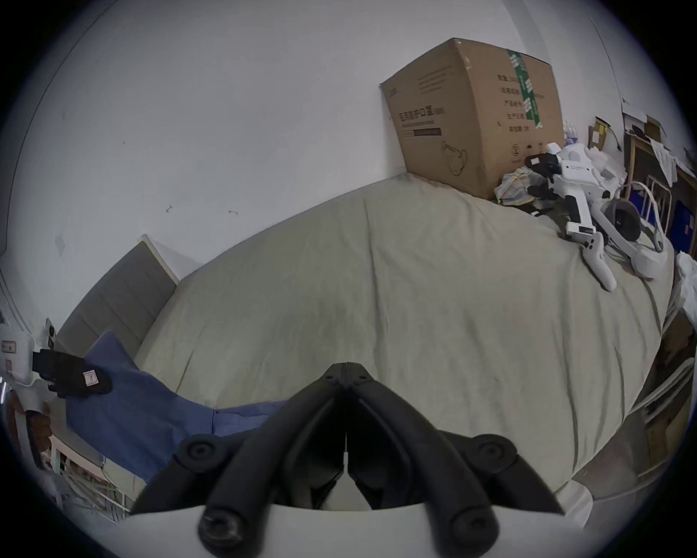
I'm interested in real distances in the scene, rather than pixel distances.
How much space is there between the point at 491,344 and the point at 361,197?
781 mm

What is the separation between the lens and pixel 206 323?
1.661ft

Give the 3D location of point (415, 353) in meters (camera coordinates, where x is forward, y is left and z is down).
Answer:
(0.263, -0.090, 0.100)

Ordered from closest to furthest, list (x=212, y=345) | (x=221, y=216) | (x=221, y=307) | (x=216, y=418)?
(x=216, y=418) < (x=212, y=345) < (x=221, y=307) < (x=221, y=216)

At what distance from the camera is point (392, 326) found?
311 mm

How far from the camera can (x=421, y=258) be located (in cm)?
41.0

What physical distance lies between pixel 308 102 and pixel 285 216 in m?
0.58

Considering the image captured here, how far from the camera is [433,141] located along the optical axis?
2.099ft

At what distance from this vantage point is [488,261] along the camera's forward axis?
1.104 feet

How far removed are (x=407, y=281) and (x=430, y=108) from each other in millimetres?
645

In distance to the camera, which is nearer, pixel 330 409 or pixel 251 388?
pixel 330 409

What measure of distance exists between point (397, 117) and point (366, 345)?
1002mm

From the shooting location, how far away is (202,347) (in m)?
0.42

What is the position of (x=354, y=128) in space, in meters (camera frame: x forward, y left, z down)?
(0.838, -0.031, -0.719)

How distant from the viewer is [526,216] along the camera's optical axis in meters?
0.39

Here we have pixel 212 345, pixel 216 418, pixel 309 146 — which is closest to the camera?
pixel 216 418

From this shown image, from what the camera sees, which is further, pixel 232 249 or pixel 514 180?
pixel 232 249

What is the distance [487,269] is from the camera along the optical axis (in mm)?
324

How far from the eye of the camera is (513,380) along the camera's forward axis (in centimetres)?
17.9

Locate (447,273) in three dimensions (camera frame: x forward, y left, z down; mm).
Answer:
(352, -179, -9)

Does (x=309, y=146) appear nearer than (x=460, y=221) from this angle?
No

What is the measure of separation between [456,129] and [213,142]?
3.351 ft

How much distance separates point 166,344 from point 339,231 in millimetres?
704
